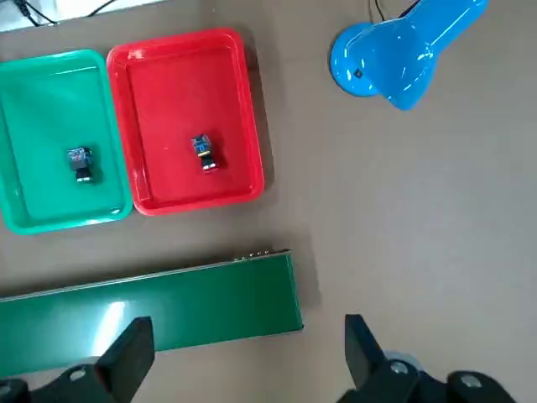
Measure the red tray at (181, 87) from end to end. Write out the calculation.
Physical size ≈ 32.7 cm
Endpoints: (172, 37), (200, 207)
Apparent size = √((200 - 172)² + (207 - 37)²) = 172 px
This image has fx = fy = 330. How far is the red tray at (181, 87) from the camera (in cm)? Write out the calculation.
Depth = focal length · physical size / apparent size = 330 · 32.7 / 172 = 62.7 cm
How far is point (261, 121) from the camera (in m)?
0.66
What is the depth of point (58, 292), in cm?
61.7
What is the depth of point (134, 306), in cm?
61.9
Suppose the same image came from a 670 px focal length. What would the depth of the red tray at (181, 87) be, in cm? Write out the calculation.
Depth = focal length · physical size / apparent size = 670 · 32.7 / 172 = 127.4 cm
